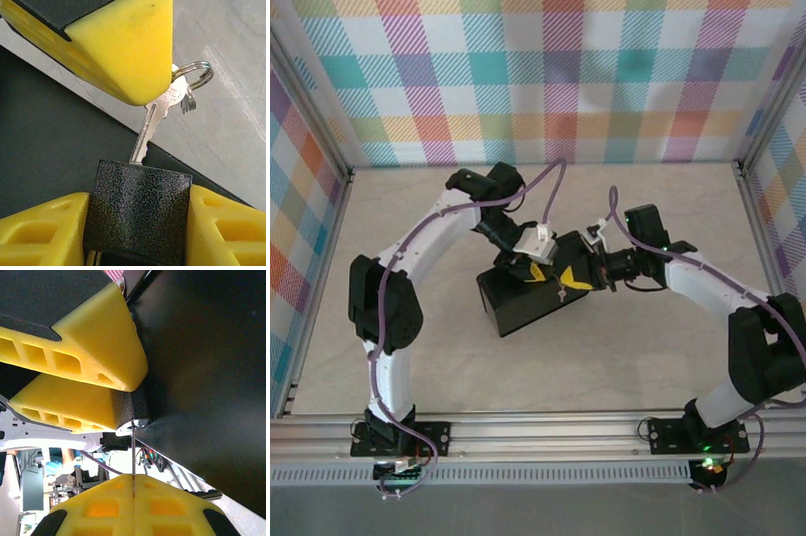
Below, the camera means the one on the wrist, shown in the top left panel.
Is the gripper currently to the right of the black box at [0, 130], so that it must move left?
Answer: Yes.
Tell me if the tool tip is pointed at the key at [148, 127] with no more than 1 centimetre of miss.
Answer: No.
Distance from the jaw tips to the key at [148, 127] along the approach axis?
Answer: 18 millimetres.
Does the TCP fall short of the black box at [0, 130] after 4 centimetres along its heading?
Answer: No.
